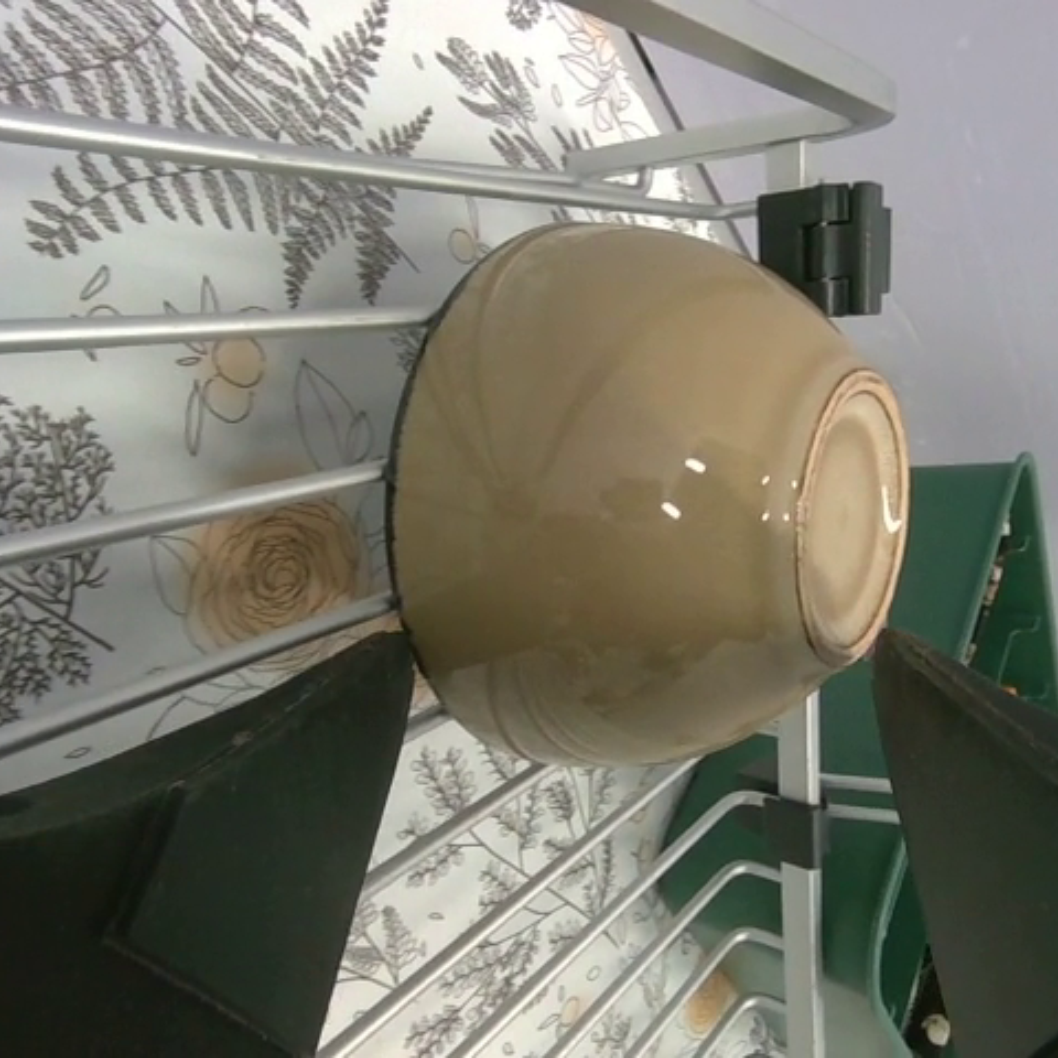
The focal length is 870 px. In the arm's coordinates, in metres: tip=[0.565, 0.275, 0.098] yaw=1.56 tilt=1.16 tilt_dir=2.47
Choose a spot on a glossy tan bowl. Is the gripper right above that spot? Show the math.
Glossy tan bowl: pixel (653, 483)
Where the gripper would land: (638, 650)
Gap right in the picture: about -0.018 m
Gap up in the picture: about 0.028 m
Picture right, in the arm's axes = (cos(yaw), sin(yaw)) = (cos(1.56), sin(1.56)) = (0.011, 1.000)
Picture up, in the arm's axes = (-sin(yaw), cos(yaw)) = (-1.000, 0.011)
Move = gap right * picture right + gap up * picture up = -0.018 * (0.011, 1.000) + 0.028 * (-1.000, 0.011) = (-0.028, -0.018) m
Goal = tip + move = (0.565, 0.275) + (-0.028, -0.018) = (0.537, 0.257) m
Length of the move = sqrt((-0.028)^2 + (-0.018)^2) = 0.033 m
Lined up (within 0.02 m)? 0.033 >= 0.02, so no
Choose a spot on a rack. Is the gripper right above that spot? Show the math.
Rack: pixel (737, 34)
Where the gripper would land: (638, 650)
Gap right in the picture: about 0.001 m
Gap up in the picture: about 0.098 m
Picture right, in the arm's axes = (cos(yaw), sin(yaw)) = (cos(1.56), sin(1.56)) = (0.011, 1.000)
Picture up, in the arm's axes = (-sin(yaw), cos(yaw)) = (-1.000, 0.011)
Move = gap right * picture right + gap up * picture up = 0.001 * (0.011, 1.000) + 0.098 * (-1.000, 0.011) = (-0.098, 0.002) m
Goal = tip + move = (0.565, 0.275) + (-0.098, 0.002) = (0.467, 0.277) m
Length of the move = sqrt((-0.098)^2 + 0.002^2) = 0.098 m
Lined up (within 0.02 m)? 0.098 >= 0.02, so no
